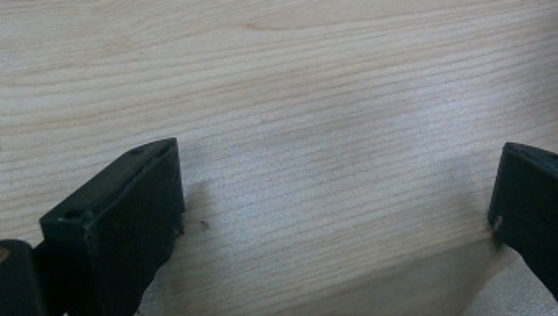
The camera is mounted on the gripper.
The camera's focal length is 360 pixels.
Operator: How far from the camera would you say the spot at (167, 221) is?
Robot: 9.2 cm
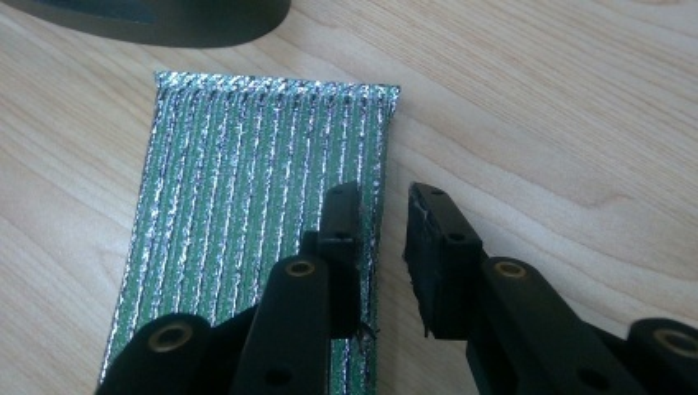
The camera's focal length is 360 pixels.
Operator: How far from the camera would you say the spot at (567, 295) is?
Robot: 12.9 cm
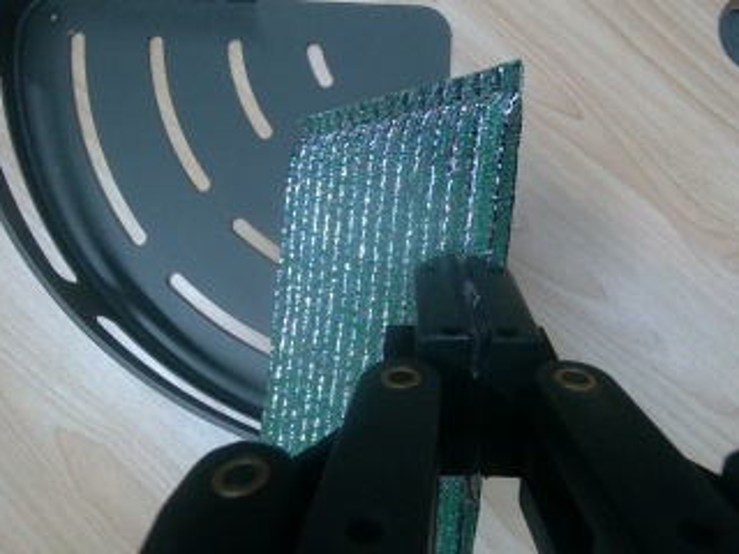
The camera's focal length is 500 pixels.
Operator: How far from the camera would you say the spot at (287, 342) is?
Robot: 17.9 cm
